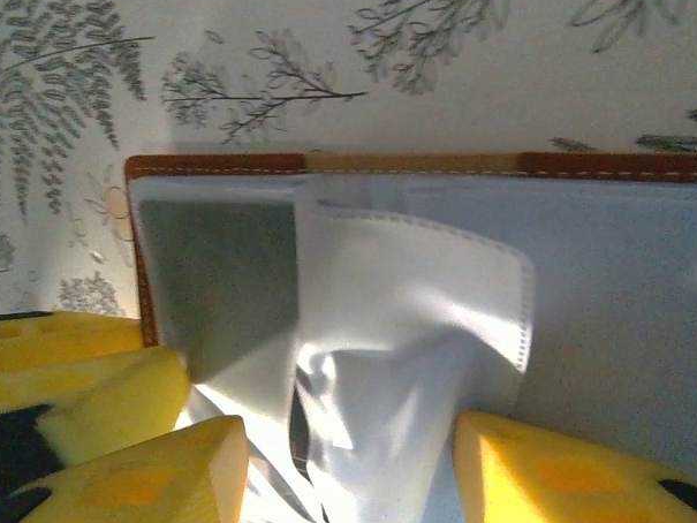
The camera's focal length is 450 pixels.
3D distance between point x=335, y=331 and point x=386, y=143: 4.0 cm
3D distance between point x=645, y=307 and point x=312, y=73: 7.8 cm
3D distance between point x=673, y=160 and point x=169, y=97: 11.2 cm
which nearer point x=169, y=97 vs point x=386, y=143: point x=386, y=143
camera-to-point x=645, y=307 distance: 7.6 cm
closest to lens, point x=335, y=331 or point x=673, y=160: point x=673, y=160
